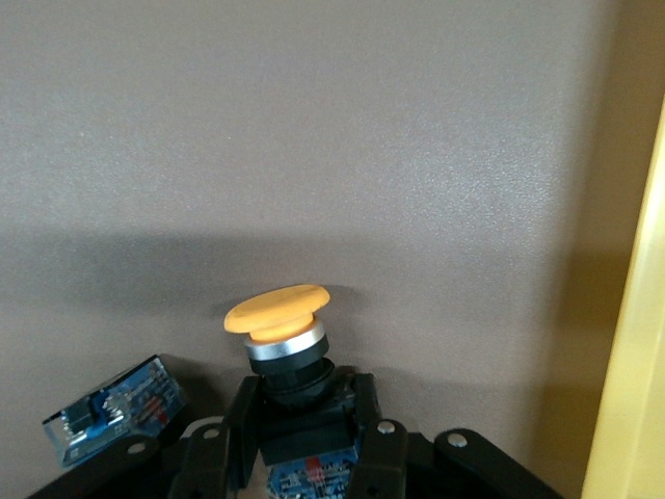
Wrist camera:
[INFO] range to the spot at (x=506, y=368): 16.0 cm
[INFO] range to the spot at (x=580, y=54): 15.2 cm
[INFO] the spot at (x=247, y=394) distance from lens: 14.3 cm
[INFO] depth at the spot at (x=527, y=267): 15.8 cm
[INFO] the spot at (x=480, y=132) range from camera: 15.6 cm
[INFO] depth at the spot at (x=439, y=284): 16.0 cm
